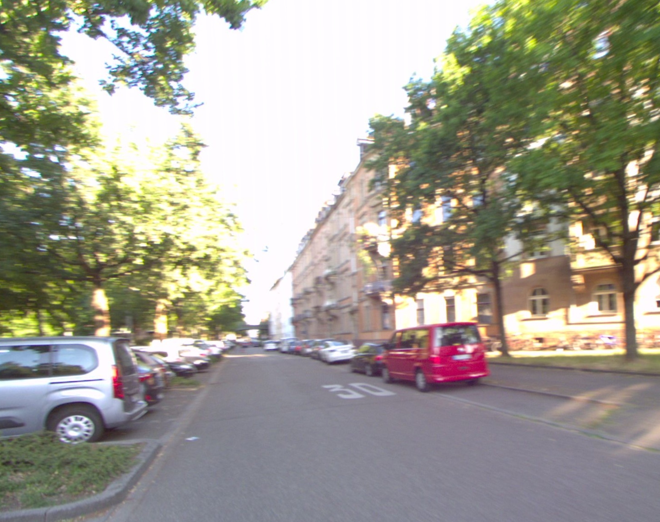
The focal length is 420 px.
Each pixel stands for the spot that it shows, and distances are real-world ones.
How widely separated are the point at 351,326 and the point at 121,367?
118ft

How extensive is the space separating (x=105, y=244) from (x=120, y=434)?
10.2 metres

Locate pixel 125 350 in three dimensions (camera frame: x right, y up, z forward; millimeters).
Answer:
(-3748, -1780, 8856)

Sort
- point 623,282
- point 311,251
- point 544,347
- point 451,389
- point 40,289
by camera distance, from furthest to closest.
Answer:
point 311,251
point 544,347
point 40,289
point 623,282
point 451,389

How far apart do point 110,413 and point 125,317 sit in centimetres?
5029

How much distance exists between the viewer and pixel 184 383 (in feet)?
57.4

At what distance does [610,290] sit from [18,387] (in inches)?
966

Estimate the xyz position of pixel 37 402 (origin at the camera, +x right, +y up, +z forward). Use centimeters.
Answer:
(-430, -221, 720)

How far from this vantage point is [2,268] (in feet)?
63.9

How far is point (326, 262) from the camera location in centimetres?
5621

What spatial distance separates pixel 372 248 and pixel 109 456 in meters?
27.8

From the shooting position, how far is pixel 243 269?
1199 inches

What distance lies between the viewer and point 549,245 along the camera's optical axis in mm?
23549

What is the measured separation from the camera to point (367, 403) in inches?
410

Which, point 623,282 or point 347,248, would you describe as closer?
point 623,282

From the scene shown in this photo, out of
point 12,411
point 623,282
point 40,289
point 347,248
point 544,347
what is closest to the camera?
point 12,411

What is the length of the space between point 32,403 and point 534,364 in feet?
47.0

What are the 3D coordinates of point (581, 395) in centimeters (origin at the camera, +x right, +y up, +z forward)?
(578, -298, 825)

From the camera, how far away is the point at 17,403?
23.4 ft

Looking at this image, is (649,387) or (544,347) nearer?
(649,387)

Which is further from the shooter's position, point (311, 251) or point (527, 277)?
point (311, 251)

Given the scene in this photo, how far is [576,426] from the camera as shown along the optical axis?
6.10 m

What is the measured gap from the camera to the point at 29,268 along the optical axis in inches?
823
